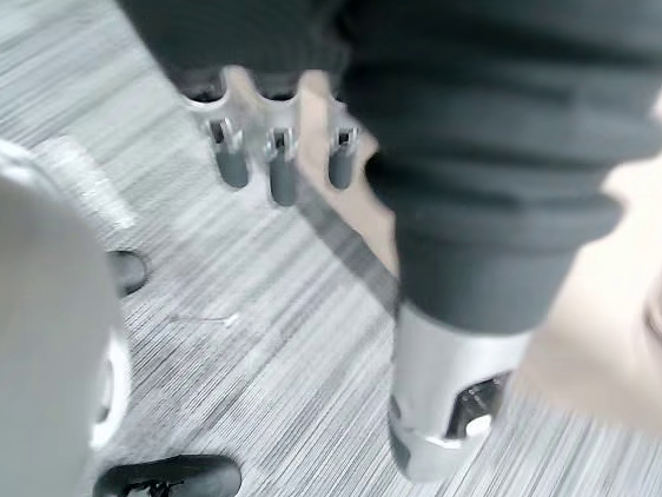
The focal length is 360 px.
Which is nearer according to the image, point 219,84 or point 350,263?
point 219,84

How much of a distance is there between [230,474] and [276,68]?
1.994ft

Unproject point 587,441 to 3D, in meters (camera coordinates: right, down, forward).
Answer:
(0.624, 0.469, 0.845)

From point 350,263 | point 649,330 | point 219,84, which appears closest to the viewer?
point 219,84

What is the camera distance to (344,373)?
62.5 cm

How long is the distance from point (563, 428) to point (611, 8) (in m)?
1.03

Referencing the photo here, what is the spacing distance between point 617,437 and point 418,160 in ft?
4.02

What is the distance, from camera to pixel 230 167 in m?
0.16

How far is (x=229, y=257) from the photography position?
23.04 inches

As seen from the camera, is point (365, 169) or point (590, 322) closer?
point (365, 169)

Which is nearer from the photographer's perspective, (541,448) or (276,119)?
(276,119)

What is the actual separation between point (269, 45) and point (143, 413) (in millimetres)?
579

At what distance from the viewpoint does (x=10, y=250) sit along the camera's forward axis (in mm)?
180

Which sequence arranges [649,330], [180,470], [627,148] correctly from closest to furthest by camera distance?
[627,148] → [649,330] → [180,470]

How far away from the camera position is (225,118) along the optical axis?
0.14m

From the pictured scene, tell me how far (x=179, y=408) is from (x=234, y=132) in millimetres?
508

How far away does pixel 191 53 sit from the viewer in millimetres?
78

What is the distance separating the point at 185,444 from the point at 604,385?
22.10 inches

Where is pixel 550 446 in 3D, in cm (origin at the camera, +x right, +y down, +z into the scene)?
(49.9, 45.2, 78.9)

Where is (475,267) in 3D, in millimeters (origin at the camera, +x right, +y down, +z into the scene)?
(26, 3, 63)

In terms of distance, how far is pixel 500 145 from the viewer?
53mm

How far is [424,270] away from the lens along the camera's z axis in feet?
0.22

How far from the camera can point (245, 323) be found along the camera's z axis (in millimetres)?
578
